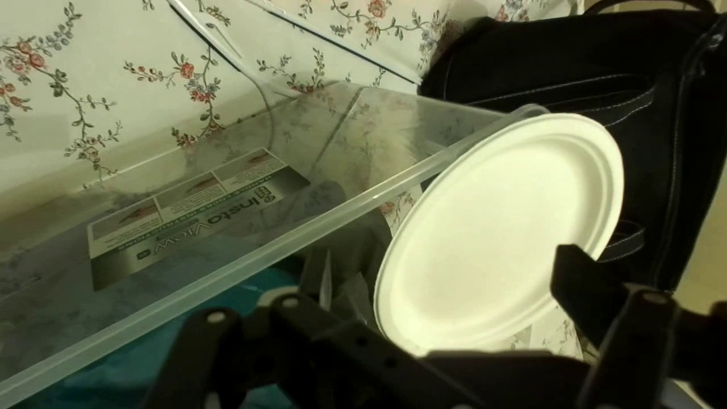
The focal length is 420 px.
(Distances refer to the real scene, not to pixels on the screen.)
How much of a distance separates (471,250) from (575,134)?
0.127m

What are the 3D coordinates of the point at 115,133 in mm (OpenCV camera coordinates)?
(-242, -71, 403)

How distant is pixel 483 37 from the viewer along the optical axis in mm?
585

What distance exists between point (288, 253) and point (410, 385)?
0.589ft

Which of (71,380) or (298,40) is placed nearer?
(71,380)

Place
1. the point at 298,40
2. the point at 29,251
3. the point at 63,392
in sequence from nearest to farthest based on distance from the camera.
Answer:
1. the point at 63,392
2. the point at 29,251
3. the point at 298,40

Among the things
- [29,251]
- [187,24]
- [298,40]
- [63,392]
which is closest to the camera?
[63,392]

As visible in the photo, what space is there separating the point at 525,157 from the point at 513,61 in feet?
0.924

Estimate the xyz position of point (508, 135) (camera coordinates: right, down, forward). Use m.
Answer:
(0.100, -0.051, 0.293)

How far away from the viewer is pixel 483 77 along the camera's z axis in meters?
0.576

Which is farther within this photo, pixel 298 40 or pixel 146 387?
pixel 298 40

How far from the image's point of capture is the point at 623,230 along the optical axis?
59.1 centimetres

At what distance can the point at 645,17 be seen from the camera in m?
0.489

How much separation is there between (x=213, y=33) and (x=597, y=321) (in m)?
0.425

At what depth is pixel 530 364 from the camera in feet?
0.306

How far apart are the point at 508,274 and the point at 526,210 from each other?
0.255 feet

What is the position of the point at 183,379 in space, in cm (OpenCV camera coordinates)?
(-3.8, 3.6, 8.6)

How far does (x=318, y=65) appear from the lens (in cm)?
50.4

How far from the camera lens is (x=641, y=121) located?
1.679 feet

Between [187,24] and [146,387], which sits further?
[187,24]

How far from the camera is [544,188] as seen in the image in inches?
14.45

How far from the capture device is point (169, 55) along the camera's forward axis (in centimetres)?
40.2

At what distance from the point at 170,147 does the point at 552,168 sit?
1.234 feet
